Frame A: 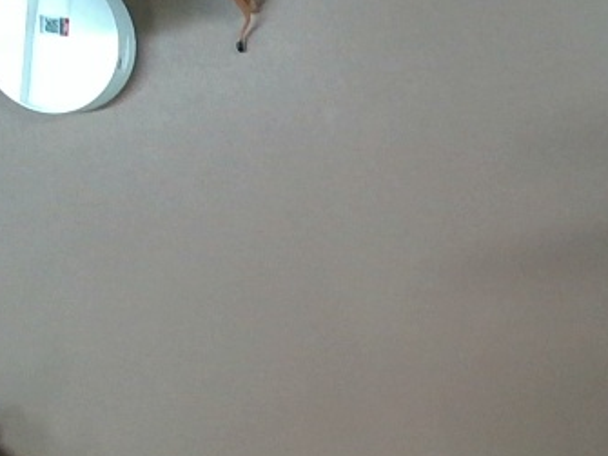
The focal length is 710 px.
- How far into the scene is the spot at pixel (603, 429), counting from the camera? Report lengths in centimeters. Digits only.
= 62.5
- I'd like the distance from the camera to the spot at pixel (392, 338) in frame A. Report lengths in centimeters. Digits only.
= 63.8
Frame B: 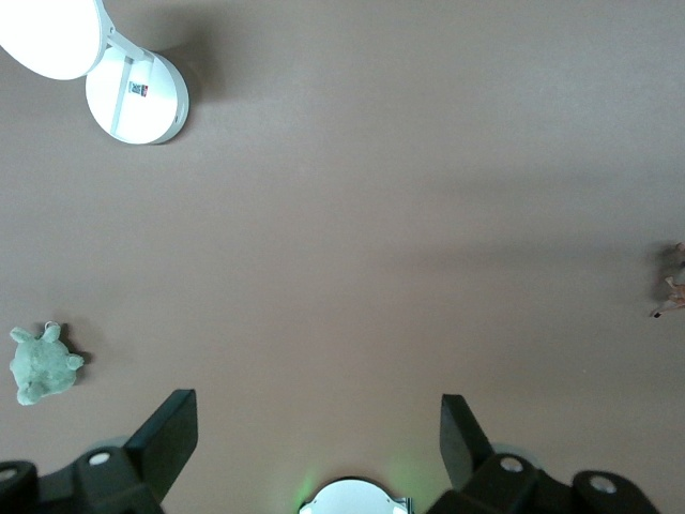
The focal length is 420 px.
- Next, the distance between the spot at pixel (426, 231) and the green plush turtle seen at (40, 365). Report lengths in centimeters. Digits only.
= 61.1
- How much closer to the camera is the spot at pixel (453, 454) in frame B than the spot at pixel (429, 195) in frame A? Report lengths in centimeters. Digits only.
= 47.3
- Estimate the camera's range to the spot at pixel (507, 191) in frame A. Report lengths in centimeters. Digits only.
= 59.7
